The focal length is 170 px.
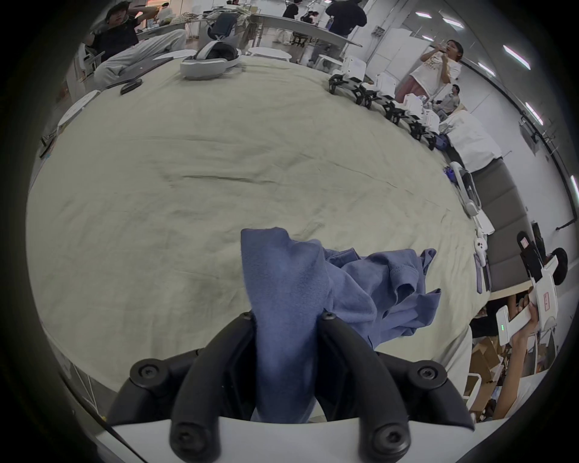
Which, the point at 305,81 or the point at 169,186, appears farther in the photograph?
the point at 305,81

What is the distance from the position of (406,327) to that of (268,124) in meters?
0.451

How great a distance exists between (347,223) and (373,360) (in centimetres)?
22.6

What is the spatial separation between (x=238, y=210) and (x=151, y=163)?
17.9 cm

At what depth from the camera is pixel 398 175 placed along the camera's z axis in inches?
14.91

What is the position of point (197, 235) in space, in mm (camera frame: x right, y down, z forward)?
(-114, 5, 189)

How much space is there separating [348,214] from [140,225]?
31.1cm

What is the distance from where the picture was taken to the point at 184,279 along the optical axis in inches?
6.54

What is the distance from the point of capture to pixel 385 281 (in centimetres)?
16.5

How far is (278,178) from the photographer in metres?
0.255

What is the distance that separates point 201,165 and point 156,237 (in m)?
0.126

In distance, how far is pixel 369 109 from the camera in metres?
0.547

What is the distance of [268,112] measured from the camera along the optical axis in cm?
32.3

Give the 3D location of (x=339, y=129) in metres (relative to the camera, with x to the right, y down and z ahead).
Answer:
(0.126, -0.260, 0.374)

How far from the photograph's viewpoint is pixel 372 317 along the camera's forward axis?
13.1 centimetres

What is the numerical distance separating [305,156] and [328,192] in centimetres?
8.3

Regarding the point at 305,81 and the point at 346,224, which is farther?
the point at 305,81

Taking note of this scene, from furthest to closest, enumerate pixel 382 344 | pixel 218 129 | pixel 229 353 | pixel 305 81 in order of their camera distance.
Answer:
1. pixel 305 81
2. pixel 218 129
3. pixel 382 344
4. pixel 229 353

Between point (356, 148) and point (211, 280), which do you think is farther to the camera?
point (356, 148)

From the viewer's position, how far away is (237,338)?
7.0 centimetres

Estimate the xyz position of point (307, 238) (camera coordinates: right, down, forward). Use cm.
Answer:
(2.3, 0.9, 22.9)

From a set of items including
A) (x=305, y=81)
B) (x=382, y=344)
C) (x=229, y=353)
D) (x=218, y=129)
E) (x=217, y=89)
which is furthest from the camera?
(x=305, y=81)

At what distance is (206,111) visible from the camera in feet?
0.914
